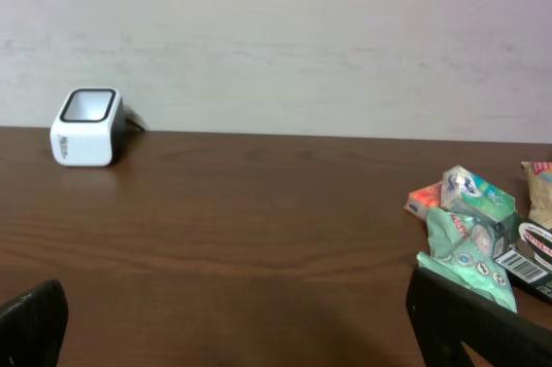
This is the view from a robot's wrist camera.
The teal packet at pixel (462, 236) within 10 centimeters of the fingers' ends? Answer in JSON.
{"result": false}

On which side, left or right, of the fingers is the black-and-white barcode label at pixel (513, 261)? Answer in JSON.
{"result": "right"}

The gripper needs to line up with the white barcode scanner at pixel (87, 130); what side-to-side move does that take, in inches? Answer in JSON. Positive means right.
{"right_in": -8.0}

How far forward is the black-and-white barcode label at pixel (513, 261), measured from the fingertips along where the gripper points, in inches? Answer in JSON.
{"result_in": 6.2}

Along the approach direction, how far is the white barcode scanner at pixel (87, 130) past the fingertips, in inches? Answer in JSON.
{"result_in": 15.1}

